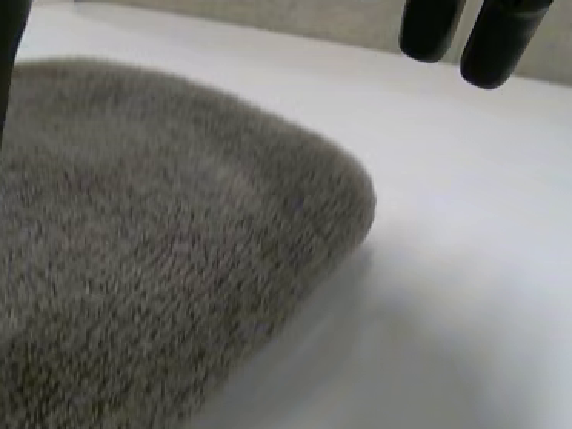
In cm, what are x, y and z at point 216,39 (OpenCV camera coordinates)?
(-8.1, -20.2, 69.4)

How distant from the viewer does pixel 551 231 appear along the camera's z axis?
35.6 cm

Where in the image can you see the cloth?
(71, 314)

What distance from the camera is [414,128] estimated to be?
0.484 m

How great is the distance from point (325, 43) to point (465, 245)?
1.450 feet

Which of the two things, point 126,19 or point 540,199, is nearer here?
point 540,199

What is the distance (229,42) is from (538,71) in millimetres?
331

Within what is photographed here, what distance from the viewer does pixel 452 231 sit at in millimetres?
344

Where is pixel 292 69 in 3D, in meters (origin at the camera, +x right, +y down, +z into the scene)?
(0.006, -0.143, 0.601)

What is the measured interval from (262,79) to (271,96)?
0.158 ft

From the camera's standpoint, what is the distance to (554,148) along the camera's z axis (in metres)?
0.468

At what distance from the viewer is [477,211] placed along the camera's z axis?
1.208 feet

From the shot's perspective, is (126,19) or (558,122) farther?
(126,19)

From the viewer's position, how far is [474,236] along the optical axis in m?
0.343

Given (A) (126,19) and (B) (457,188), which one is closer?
(B) (457,188)

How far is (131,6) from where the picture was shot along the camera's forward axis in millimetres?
859

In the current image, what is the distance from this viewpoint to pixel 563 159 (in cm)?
45.2

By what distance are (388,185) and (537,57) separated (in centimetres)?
33.4
